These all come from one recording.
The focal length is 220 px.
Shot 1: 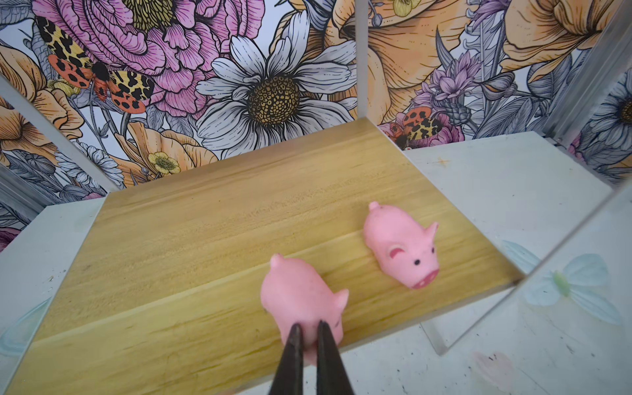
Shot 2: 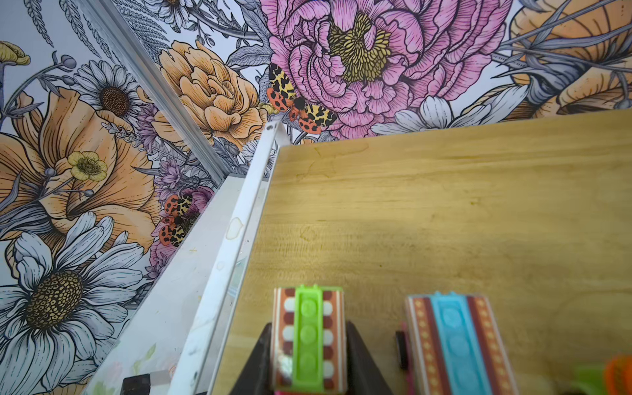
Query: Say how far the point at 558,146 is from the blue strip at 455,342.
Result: 14.2 cm
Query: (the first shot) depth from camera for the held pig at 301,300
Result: 9.6 cm
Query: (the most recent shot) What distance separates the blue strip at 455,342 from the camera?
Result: 6.7 cm
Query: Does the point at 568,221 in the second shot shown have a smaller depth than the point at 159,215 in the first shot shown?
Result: yes
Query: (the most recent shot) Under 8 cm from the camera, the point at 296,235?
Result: no
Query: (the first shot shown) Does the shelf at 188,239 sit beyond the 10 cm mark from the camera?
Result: yes
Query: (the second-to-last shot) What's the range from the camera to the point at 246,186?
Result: 20.6 cm
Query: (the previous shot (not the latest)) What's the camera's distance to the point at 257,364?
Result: 11.3 cm
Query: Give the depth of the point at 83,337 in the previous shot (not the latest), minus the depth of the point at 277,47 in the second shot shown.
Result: -25.1 cm
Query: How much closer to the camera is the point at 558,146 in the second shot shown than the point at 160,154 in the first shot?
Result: 35.5 cm
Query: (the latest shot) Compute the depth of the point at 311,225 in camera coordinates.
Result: 14.1 cm
